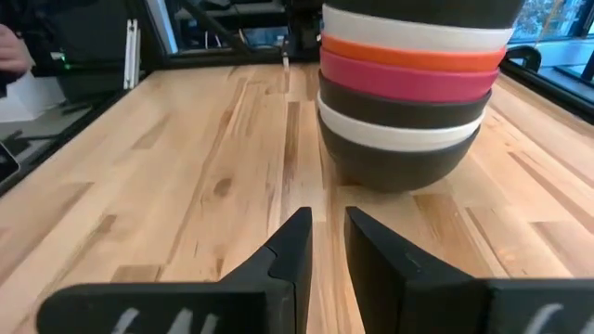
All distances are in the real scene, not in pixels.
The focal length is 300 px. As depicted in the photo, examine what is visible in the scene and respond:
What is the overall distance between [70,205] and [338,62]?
312mm

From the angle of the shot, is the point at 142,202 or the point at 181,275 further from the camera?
the point at 142,202

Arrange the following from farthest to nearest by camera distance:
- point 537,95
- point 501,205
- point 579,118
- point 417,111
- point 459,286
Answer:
point 537,95, point 579,118, point 501,205, point 417,111, point 459,286

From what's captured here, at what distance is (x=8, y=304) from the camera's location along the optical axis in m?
0.224

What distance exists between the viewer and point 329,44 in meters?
0.234

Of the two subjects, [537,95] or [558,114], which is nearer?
[558,114]

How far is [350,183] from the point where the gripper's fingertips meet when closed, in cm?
21.8

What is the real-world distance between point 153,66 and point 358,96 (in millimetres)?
636

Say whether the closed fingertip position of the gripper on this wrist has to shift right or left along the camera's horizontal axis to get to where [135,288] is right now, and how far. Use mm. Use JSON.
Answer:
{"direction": "left", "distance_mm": 30}

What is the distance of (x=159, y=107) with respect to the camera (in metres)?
0.519

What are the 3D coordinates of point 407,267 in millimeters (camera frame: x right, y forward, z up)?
(22, 62, -21)

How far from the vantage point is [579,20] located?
3457 mm

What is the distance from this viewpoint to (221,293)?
0.035 metres

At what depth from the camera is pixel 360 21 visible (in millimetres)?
201

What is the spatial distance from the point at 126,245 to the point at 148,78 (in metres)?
0.509

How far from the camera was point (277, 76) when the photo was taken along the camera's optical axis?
2.036 feet

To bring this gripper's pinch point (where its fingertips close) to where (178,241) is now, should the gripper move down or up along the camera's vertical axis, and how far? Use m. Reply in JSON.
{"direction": "down", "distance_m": 0.047}

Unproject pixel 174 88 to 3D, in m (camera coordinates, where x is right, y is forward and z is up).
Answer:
(-0.253, 0.594, 0.159)

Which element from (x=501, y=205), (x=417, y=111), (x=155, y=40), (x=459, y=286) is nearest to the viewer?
(x=459, y=286)

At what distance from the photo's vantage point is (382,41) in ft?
0.649

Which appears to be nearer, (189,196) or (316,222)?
(316,222)

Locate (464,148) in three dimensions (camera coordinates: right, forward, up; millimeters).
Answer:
(133, 245, 16)

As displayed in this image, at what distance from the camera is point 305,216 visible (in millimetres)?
97

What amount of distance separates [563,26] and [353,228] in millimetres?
4877

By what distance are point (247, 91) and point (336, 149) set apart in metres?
0.340

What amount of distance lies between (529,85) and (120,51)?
0.889 m

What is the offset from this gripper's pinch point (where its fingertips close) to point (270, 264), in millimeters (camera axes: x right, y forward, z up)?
(-17, -45, -2)
